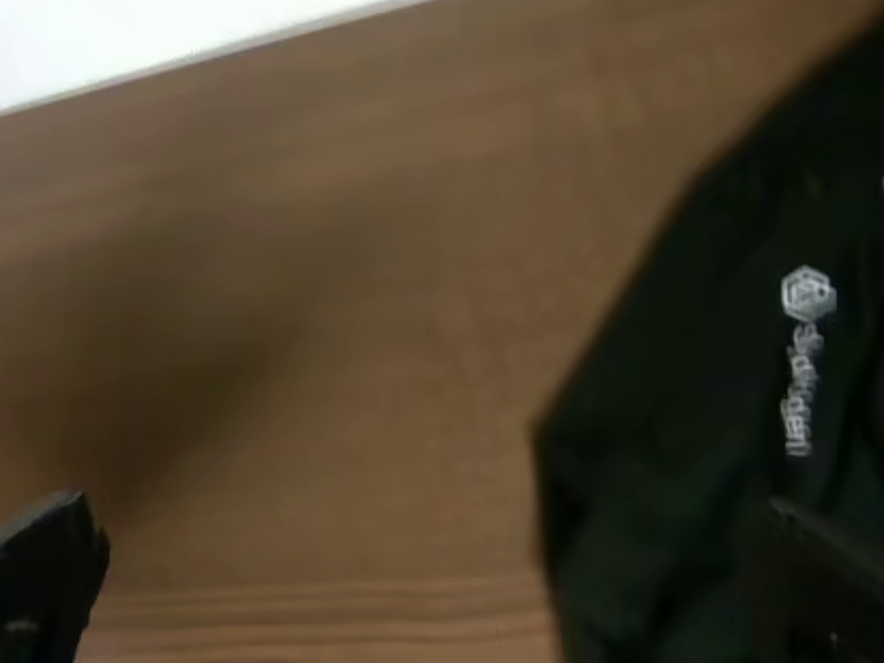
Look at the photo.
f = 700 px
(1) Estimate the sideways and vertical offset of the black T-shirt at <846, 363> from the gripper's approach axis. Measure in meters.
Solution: Right by 0.191 m and down by 0.094 m.
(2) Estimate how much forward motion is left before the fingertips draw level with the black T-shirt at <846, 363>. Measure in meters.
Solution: 0.196 m.
